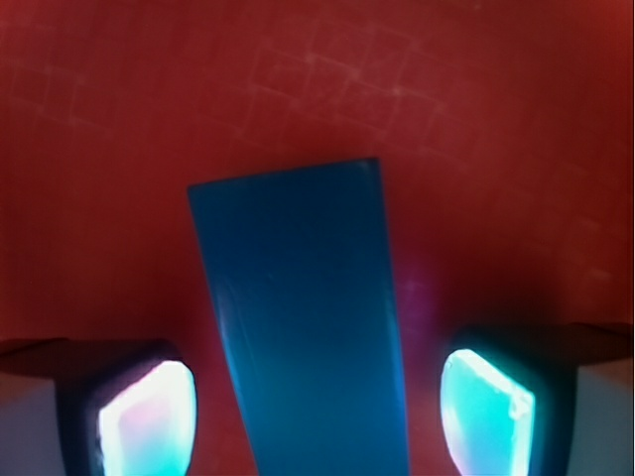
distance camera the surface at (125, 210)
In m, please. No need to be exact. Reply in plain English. The distance between the camera and the surface at (125, 210) comes out to 0.09 meters.
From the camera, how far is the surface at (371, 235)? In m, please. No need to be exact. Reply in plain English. The z-distance from the camera to the surface at (371, 235) is 0.07 meters.
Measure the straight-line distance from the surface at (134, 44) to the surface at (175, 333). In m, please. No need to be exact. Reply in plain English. A straight line from the surface at (134, 44) to the surface at (175, 333) would be 0.08 meters long.
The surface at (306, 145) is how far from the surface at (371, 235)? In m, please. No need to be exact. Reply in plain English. The actual distance between the surface at (371, 235) and the surface at (306, 145) is close to 0.03 meters.
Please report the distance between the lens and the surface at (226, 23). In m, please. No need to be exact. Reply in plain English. Seen from the camera, the surface at (226, 23) lies at a depth of 0.08 meters.
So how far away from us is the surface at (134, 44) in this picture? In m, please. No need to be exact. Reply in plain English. From the viewpoint of this photo, the surface at (134, 44) is 0.08 meters away.
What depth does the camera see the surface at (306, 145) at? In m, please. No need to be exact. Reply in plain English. The distance from the camera to the surface at (306, 145) is 0.08 meters.
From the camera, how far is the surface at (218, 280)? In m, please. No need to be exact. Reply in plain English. The surface at (218, 280) has a depth from the camera of 0.08 meters.
